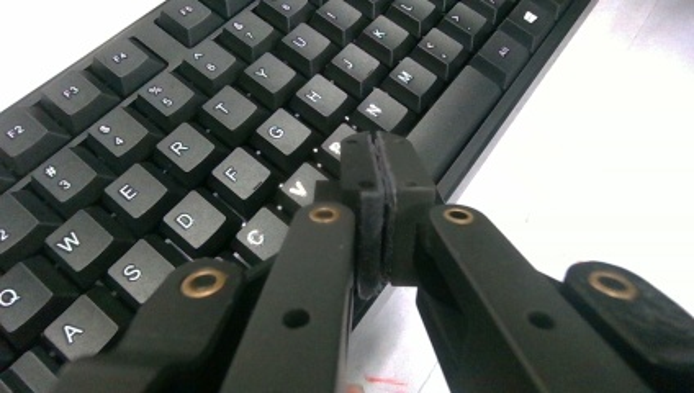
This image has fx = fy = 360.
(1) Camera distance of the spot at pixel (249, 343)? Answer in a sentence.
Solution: The depth is 0.049 m.
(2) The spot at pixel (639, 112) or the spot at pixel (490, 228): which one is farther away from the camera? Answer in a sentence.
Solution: The spot at pixel (639, 112) is further.
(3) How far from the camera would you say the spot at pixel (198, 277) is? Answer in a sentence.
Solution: I'd say 0.064 m.
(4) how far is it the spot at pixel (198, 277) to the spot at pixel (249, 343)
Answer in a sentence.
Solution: It comes to 0.021 m.
